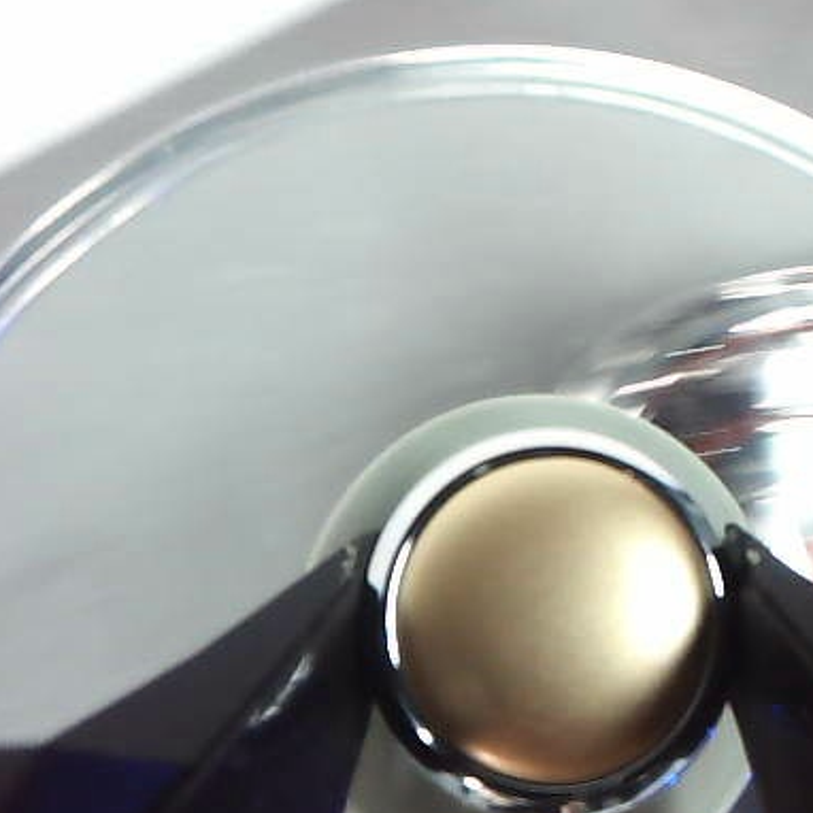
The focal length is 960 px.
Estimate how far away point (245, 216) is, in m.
0.64
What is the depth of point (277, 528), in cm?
52.4
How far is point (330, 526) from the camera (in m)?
0.13
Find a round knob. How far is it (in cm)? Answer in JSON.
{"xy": [556, 599], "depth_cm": 10.7}
